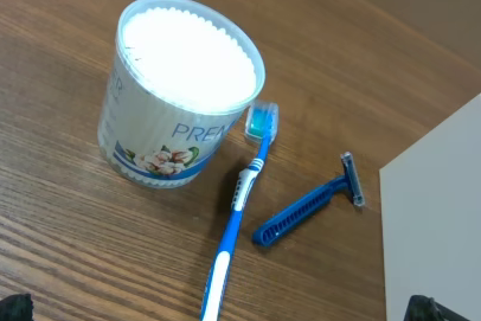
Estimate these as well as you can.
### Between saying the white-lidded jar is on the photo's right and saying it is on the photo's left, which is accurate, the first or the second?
the second

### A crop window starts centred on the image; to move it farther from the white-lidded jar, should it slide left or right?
right

